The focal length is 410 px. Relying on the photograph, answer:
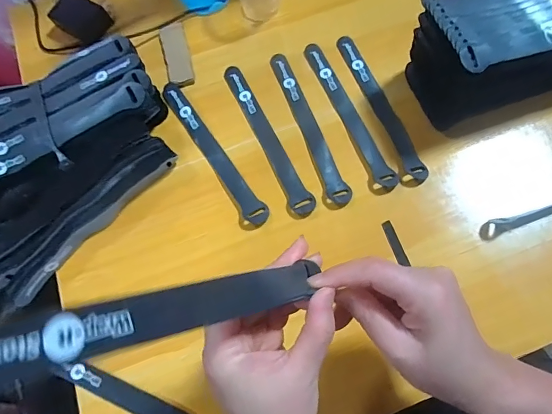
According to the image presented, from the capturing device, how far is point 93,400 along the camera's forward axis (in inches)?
15.06

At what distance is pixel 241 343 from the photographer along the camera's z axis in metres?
0.237

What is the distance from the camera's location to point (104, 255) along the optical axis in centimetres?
43.1

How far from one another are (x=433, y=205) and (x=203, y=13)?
1.248 feet

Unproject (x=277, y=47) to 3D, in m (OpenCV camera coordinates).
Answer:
(0.003, -0.195, 0.499)

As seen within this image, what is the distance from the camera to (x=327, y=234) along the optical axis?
403mm

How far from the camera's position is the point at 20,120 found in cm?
46.2

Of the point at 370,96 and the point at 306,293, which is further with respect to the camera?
the point at 370,96

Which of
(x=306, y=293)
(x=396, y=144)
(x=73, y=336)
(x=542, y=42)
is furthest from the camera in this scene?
(x=396, y=144)

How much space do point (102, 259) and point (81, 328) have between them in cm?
29.8

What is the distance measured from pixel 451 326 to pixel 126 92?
38.3cm

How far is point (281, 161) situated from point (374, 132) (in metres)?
0.106

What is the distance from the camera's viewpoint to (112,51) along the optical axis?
0.479 metres

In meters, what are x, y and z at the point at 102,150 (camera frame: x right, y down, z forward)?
(-0.175, -0.058, 0.446)

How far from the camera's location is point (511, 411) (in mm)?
235

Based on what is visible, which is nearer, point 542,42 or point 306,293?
point 306,293

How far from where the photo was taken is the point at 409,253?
0.388 m

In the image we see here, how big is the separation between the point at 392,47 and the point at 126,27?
1.101 feet

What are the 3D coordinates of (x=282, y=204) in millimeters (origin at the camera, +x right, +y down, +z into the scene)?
(9, -2, 422)

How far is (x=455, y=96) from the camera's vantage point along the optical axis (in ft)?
1.204

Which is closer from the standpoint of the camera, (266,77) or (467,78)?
(467,78)

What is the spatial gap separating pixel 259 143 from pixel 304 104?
0.068 metres

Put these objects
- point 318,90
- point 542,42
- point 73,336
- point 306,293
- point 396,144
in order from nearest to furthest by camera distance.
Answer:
1. point 73,336
2. point 306,293
3. point 542,42
4. point 396,144
5. point 318,90
